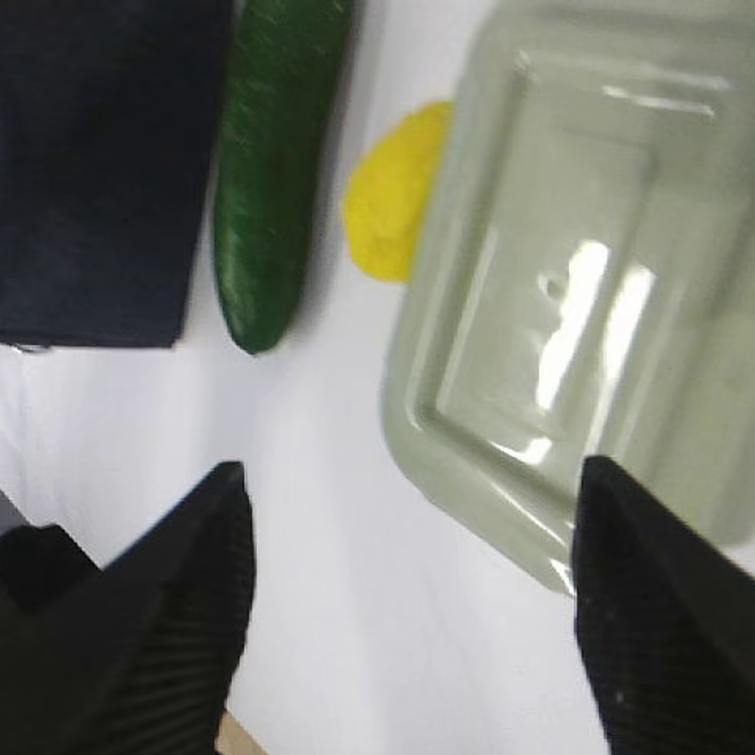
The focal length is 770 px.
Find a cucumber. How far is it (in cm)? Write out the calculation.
Position in the image: (290, 43)
Edges: (220, 161), (317, 180)
Apparent size = √((317 - 220)² + (180 - 161)²) = 99 px
True size ≈ 4.0 cm
Depth = focal length · true size / apparent size = 770 · 4.0 / 99 = 31.1 cm
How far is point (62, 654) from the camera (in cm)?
7.0
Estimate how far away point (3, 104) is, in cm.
31.2
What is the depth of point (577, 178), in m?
0.179
